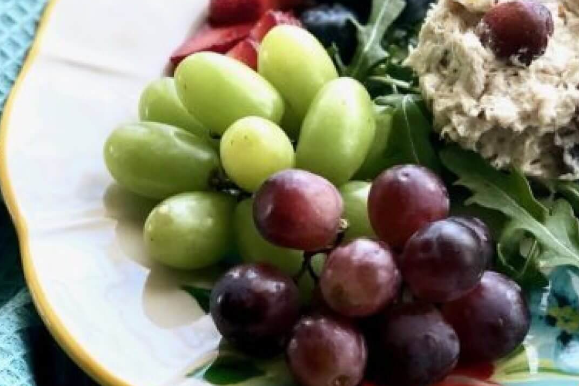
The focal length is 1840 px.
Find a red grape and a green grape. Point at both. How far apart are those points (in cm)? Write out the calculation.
Red grape: pixel (255, 307), depth ≈ 37.6 cm
Green grape: pixel (161, 160), depth ≈ 40.8 cm
Difference in the image plane ≈ 3.7 cm
Depth difference = 40.8 - 37.6 = 3.2 cm
Straight-line distance = sqrt(difference in the image plane^2 + depth difference^2) = sqrt(3.7^2 + 3.2^2) = 4.9 cm
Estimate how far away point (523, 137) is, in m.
0.411
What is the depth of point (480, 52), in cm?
41.2
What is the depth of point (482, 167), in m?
0.411
